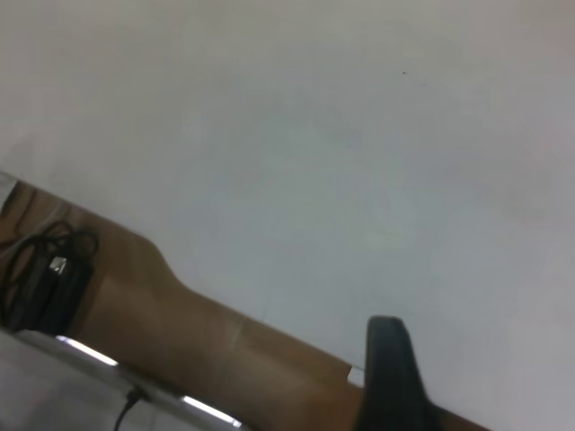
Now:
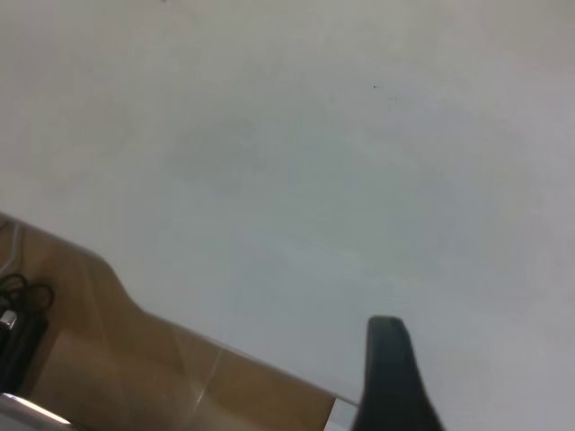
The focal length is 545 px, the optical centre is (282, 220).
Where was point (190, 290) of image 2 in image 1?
[229, 271]
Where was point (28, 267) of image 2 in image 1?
[73, 215]
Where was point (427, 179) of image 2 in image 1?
[452, 167]
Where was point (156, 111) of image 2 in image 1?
[196, 101]
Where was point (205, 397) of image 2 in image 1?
[240, 339]
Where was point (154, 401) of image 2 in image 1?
[193, 342]
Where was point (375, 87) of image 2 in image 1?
[405, 74]
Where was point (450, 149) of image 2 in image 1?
[477, 137]
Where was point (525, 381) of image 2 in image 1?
[534, 360]
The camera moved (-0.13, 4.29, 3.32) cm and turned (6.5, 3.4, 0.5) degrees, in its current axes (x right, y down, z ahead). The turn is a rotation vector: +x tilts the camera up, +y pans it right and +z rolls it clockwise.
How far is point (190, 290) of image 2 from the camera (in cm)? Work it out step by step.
Match in image 1: (229, 271)
Lens distortion: small
Corrected for the turn = (229, 271) rotated by (-6.5, -3.4, -0.5) degrees = (196, 336)
Parallax in y = 336 - 290 = 46 px
Pixels from centre = 336 - 220 = 116 px
Depth = (focal length * move down - pixels from centre * move ahead) / parallax = (545 * 4.29 - 116 * 3.32) / 46 = (2338.05 - 385.12) / 46 = 1952.93 / 46 = 42.5 cm
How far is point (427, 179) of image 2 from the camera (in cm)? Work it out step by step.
Match in image 1: (452, 167)
Lens distortion: small
Corrected for the turn = (452, 167) rotated by (-6.5, -3.4, -0.5) degrees = (416, 228)
Parallax in y = 228 - 179 = 49 px
Pixels from centre = 228 - 220 = 8 px
Depth = (focal length * move down - pixels from centre * move ahead) / parallax = (545 * 4.29 - 8 * 3.32) / 49 = (2338.05 - 26.56) / 49 = 2311.49 / 49 = 47.2 cm
